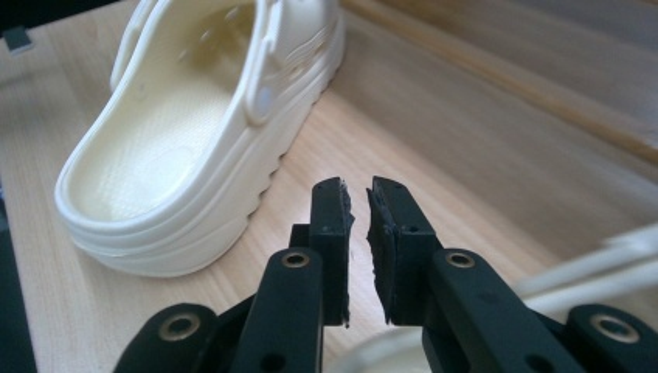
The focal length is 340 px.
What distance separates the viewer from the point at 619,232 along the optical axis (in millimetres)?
181

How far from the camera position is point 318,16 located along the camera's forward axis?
0.732ft

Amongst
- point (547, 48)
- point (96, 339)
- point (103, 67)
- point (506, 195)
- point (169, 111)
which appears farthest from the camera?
point (103, 67)

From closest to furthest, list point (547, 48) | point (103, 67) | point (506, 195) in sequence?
point (506, 195) < point (547, 48) < point (103, 67)

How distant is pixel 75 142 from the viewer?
0.817 ft

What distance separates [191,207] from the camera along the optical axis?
0.500ft

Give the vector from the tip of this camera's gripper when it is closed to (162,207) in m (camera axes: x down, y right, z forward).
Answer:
(0.003, -0.080, 0.031)

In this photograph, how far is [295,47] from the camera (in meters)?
0.211

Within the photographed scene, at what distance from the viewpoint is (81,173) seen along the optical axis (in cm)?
17.0

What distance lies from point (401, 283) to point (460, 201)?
0.140m

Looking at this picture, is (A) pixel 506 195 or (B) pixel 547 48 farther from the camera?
(B) pixel 547 48

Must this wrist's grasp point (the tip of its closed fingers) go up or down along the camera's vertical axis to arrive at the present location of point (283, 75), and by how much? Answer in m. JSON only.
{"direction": "up", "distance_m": 0.073}

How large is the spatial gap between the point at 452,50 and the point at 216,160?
221mm

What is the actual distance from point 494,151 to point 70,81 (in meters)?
0.353

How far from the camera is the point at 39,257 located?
0.193 metres

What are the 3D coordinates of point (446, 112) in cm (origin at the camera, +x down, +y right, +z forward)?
(-5.3, 8.6, 24.6)

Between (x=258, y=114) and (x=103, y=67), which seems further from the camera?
(x=103, y=67)

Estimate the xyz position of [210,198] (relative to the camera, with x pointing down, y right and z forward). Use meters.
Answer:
(0.006, -0.056, 0.161)

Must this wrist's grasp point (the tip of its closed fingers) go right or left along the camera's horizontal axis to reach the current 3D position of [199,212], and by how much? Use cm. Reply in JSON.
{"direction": "left", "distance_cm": 6.9}

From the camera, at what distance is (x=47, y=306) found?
17.4 centimetres

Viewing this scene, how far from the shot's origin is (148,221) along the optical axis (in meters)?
0.142

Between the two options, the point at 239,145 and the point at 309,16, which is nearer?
the point at 239,145

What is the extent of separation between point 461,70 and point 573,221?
14.6 cm

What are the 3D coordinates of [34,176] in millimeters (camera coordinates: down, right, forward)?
(-7, -203, 231)

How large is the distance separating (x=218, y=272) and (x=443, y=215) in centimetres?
12.9

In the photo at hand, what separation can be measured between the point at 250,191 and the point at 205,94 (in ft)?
0.318

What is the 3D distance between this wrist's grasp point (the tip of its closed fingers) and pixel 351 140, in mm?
127
